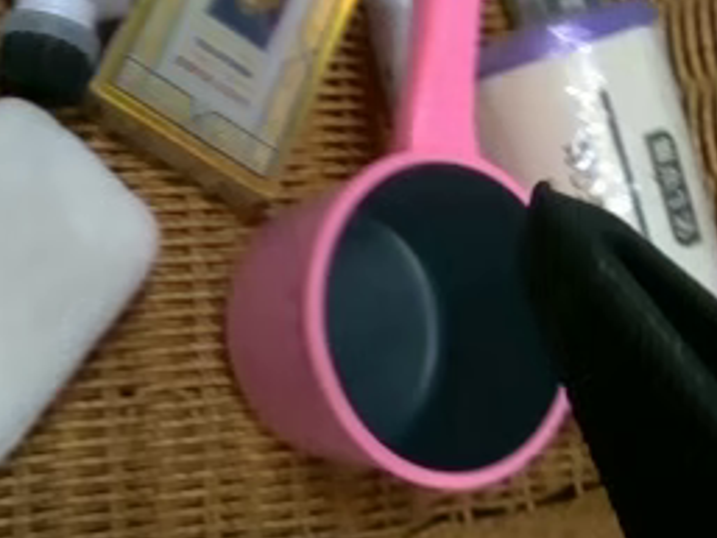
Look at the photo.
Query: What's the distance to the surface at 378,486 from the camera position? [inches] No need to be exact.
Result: That's 12 inches.
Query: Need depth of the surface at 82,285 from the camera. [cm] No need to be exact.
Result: The camera is 22 centimetres from the surface at 82,285.
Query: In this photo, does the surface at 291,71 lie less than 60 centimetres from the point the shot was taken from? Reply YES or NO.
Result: YES
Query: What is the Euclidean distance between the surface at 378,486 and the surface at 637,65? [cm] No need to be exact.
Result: It's about 15 centimetres.
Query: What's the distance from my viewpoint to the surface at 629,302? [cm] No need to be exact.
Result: The depth is 11 centimetres.
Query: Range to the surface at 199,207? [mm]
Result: About 270 millimetres.
